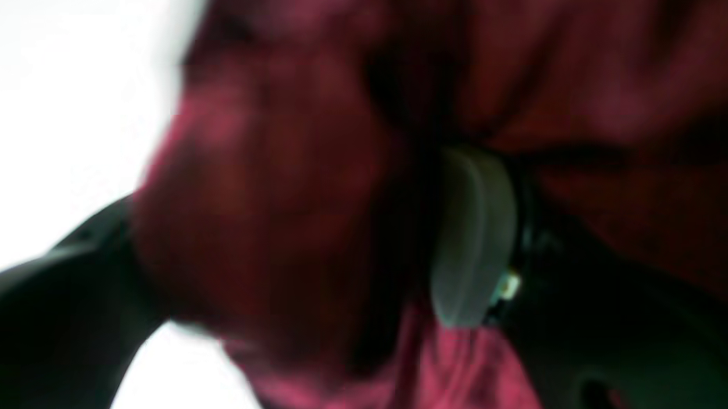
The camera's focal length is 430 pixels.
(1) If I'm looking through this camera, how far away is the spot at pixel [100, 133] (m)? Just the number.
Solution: 0.186
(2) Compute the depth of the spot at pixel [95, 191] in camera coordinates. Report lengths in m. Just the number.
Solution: 0.193
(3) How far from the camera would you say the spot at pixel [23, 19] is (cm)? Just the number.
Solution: 18.6
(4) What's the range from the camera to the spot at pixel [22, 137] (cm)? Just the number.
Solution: 20.5
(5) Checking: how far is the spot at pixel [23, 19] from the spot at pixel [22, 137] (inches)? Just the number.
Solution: 2.3
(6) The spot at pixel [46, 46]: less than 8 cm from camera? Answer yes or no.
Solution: no
